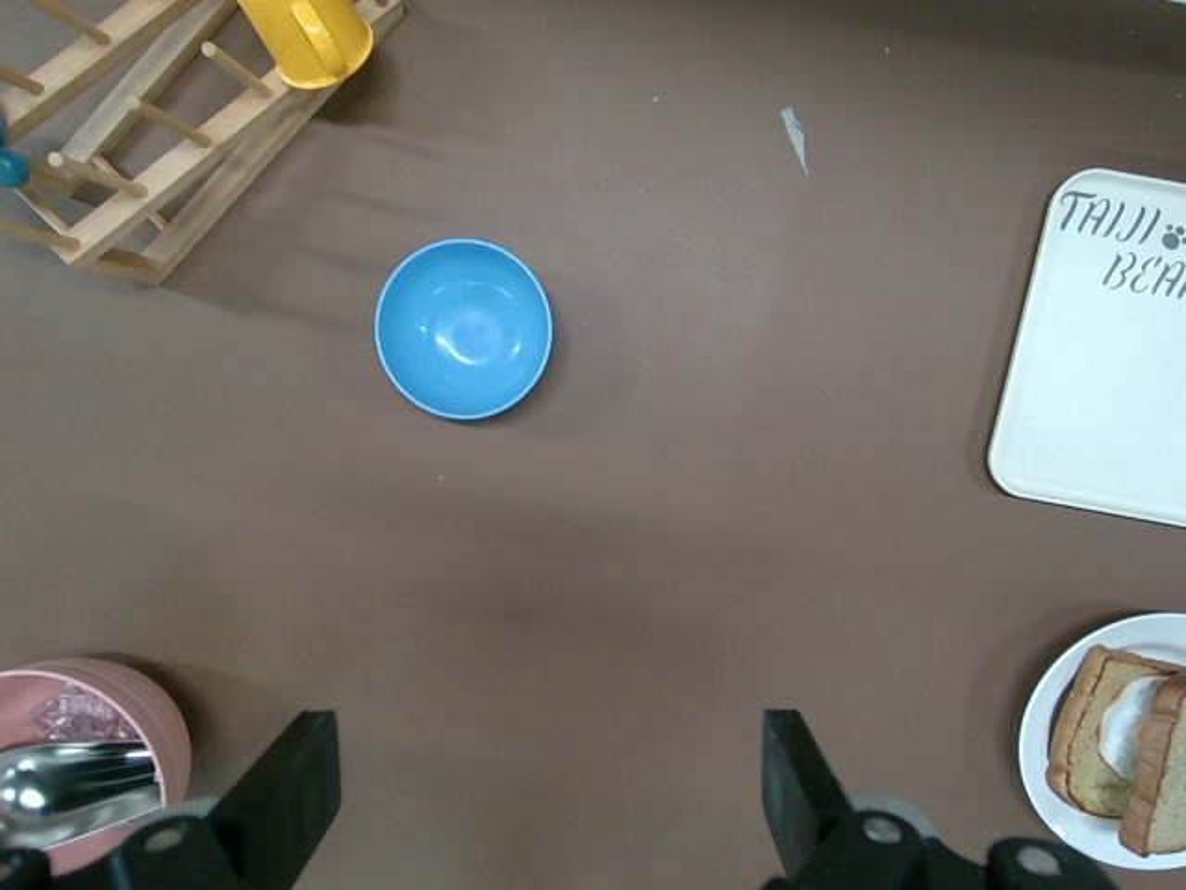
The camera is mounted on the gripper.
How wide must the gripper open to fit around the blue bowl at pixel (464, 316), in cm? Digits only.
13.4
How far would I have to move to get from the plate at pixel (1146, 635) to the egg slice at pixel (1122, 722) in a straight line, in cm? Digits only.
7.3
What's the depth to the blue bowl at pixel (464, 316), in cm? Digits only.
57.3
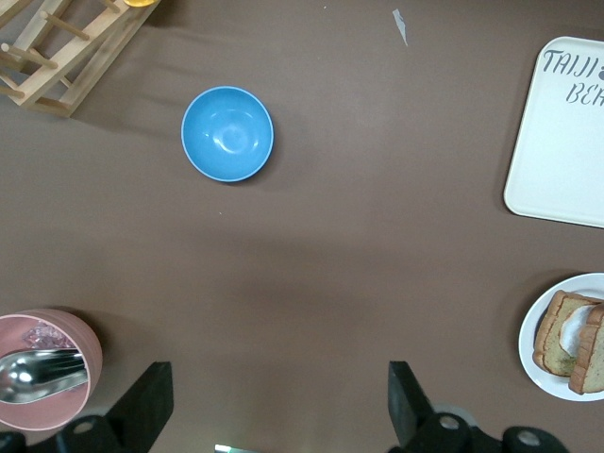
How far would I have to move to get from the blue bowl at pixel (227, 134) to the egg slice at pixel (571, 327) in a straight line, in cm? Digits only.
61.5
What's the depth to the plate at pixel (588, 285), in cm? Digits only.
56.9
